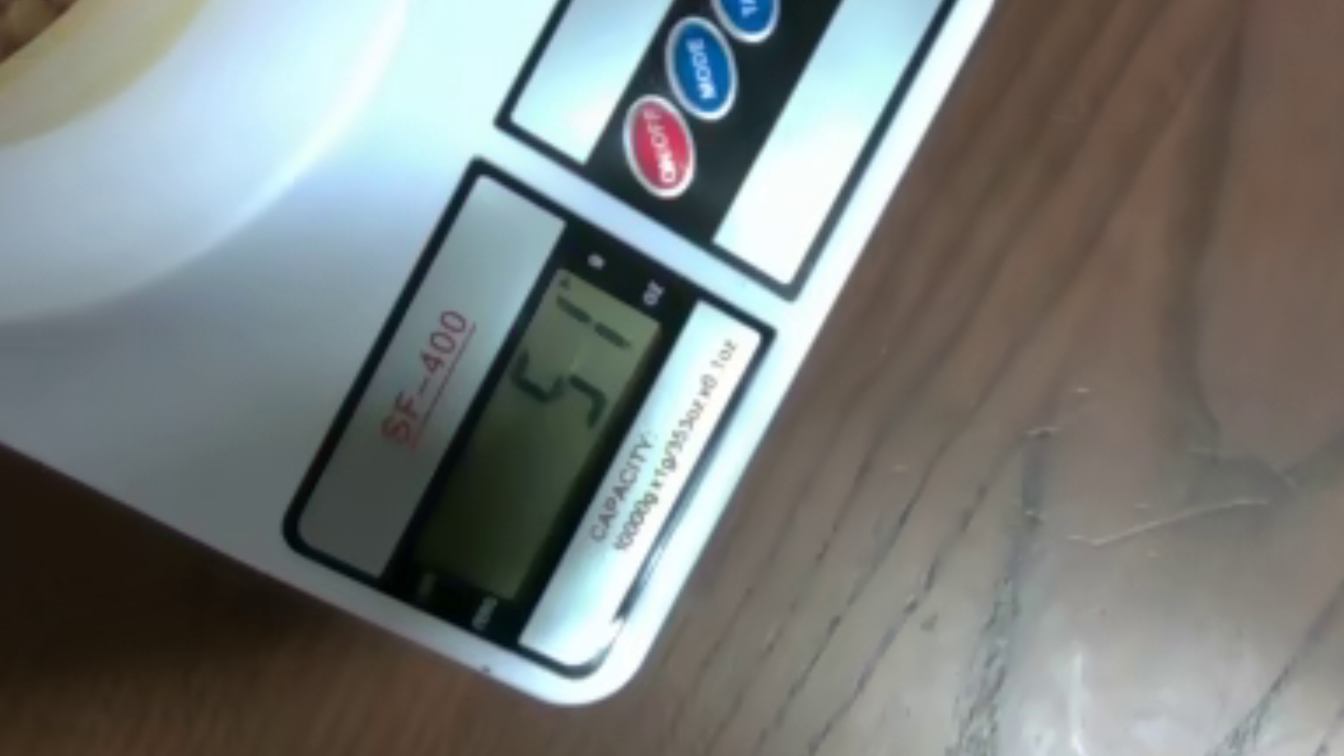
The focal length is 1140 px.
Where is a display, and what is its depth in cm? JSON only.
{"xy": [582, 358], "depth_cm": 18.5}
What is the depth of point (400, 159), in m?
0.173
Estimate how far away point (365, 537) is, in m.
0.180
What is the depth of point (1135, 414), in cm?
21.7
